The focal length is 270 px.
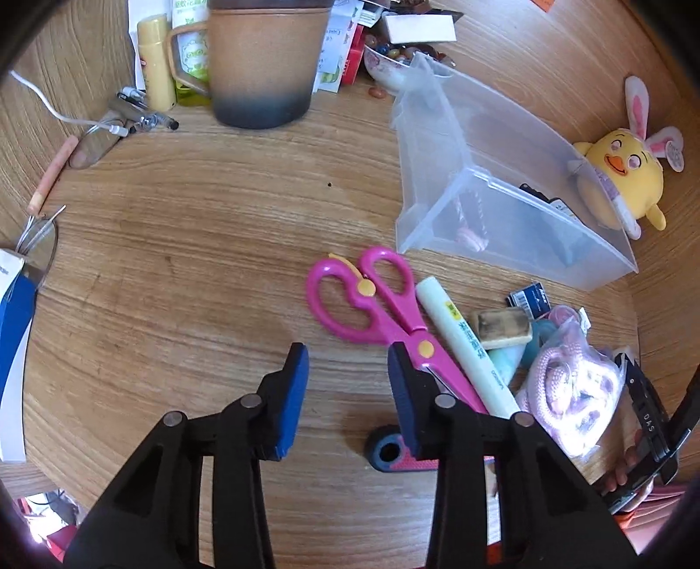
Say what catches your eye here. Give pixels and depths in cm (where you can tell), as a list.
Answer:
- brown mug [262, 61]: 12.3 cm
- dirty eraser [502, 323]: 14.5 cm
- clear plastic bin [431, 144]
- white glue stick [468, 346]: 13.6 cm
- pink scissors [372, 302]: 14.3 cm

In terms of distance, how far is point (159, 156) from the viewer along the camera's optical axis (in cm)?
15.1

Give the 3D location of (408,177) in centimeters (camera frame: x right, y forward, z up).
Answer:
(3.9, 16.6, 6.9)

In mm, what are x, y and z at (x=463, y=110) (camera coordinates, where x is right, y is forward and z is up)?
(112, 207, 169)

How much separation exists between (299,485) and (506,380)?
5.11 inches

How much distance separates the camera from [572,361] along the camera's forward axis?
0.117m

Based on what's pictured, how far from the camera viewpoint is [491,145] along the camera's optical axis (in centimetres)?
23.8

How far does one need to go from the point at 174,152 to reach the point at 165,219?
0.067 m

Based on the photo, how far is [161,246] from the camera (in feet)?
0.423

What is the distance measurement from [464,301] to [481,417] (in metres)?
0.107

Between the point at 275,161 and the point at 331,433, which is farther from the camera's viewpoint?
the point at 275,161

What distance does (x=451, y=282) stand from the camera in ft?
0.549

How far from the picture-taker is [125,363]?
0.100 meters

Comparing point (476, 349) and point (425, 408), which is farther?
point (476, 349)

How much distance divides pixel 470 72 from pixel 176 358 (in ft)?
1.436

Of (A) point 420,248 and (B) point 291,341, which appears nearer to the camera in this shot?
(B) point 291,341

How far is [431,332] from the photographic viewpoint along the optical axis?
15.0cm

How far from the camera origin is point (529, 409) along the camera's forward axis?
0.123m
